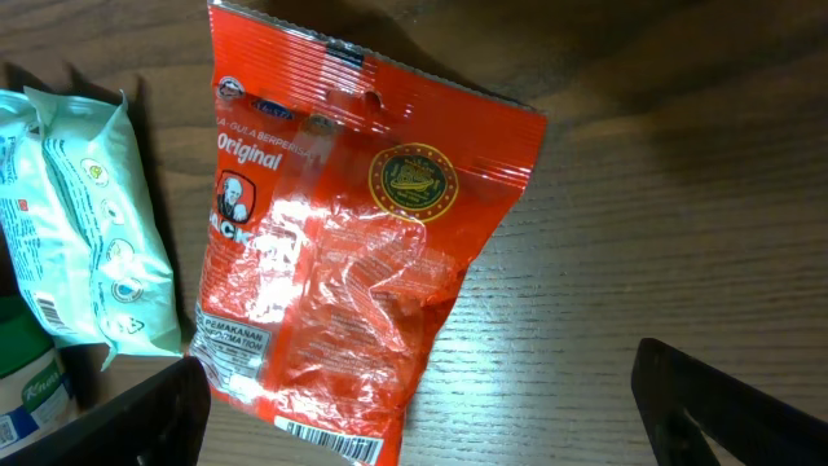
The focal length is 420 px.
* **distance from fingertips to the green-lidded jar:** 23.0 cm
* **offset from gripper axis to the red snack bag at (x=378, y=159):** 1.1 cm left, 3.6 cm up
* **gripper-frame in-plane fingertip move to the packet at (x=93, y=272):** 14.5 cm left, 2.5 cm down
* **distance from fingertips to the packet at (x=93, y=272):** 17.3 cm
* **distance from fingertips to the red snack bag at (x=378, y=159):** 7.2 cm
